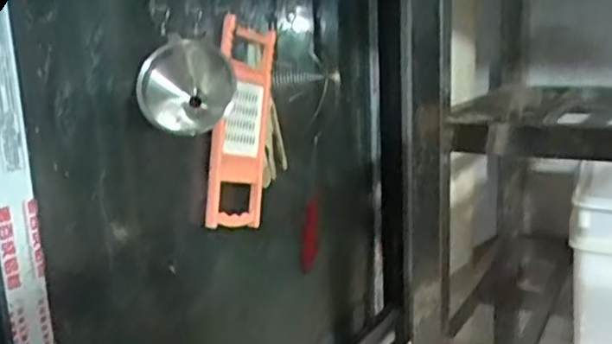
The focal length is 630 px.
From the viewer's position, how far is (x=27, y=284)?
1.887 feet

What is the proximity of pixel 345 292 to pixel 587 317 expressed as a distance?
0.542m

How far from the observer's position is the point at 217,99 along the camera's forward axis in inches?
28.66

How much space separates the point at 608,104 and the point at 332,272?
678mm

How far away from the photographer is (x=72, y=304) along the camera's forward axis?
2.180ft

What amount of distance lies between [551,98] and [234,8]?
728 millimetres

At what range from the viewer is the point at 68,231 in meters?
0.645

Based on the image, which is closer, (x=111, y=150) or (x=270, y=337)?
(x=111, y=150)

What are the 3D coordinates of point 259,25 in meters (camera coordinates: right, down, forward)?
(-0.063, -0.201, 0.862)

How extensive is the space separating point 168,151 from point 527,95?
710 millimetres

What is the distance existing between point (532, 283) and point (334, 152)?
50.6 cm

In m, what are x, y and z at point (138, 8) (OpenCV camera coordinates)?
(-0.188, -0.184, 0.705)

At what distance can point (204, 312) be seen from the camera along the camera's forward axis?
3.273ft

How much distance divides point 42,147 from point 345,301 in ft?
2.454

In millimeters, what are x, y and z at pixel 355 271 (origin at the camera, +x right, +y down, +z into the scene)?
(98, 196, 1234)

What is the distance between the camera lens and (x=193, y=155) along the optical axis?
2.650 feet

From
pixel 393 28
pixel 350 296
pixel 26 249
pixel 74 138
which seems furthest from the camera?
pixel 350 296

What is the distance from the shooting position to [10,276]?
561mm

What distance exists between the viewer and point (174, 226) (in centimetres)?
86.1

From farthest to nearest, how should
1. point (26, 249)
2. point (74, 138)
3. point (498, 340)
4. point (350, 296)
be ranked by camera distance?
point (498, 340), point (350, 296), point (74, 138), point (26, 249)

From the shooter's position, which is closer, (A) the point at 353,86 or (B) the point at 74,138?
(B) the point at 74,138

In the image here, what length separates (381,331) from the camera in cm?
131.4

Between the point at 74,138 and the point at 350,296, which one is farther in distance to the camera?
the point at 350,296
